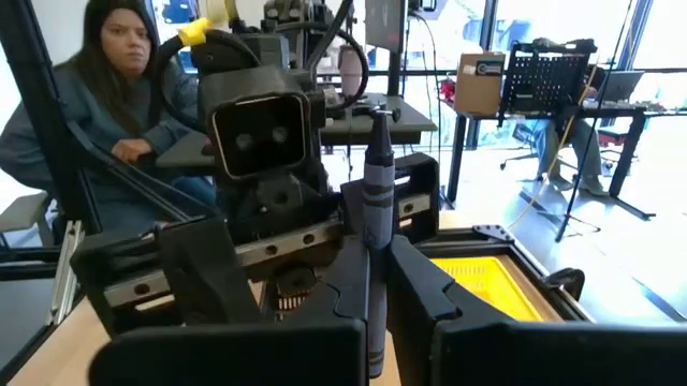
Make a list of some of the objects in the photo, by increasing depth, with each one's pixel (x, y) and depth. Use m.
- yellow plastic basket: [486, 278], 0.548 m
- black desk: [186, 154], 0.970 m
- cardboard box: [479, 78], 2.147 m
- laptop: [620, 85], 2.380 m
- black office chair: [522, 133], 3.466 m

